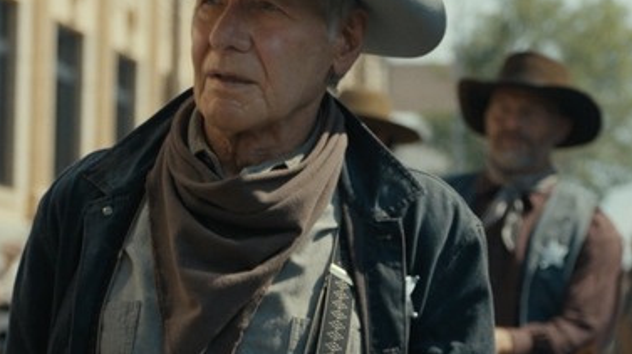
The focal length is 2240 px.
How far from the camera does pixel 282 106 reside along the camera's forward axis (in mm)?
3398

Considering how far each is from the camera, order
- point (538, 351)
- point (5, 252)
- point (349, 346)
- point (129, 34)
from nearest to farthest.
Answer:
point (349, 346) < point (538, 351) < point (5, 252) < point (129, 34)

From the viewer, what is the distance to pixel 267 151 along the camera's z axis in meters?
3.44

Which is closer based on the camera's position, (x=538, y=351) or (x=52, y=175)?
(x=538, y=351)

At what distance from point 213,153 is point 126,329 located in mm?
304

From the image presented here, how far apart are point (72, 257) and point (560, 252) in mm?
3378

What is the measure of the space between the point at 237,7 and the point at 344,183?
315mm

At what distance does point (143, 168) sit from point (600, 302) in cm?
330

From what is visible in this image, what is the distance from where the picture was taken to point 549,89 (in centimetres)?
739

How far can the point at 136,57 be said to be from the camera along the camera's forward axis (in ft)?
131

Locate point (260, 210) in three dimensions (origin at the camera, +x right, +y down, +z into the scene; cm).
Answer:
(-8, 5, 328)

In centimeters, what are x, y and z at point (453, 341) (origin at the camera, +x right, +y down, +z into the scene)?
(21, 25, 337)

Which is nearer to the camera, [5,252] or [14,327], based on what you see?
[14,327]

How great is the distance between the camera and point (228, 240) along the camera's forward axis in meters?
3.26

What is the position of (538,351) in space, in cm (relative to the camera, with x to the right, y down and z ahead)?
(63, 49, 632)

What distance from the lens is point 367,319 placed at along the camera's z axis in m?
3.30

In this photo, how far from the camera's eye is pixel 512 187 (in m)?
6.81

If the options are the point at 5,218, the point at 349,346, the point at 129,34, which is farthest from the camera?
the point at 129,34

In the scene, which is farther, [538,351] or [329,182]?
[538,351]

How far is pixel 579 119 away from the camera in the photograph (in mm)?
7616

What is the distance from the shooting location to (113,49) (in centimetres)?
3818

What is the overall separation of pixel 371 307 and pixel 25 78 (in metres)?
29.8

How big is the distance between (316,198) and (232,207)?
5.5 inches
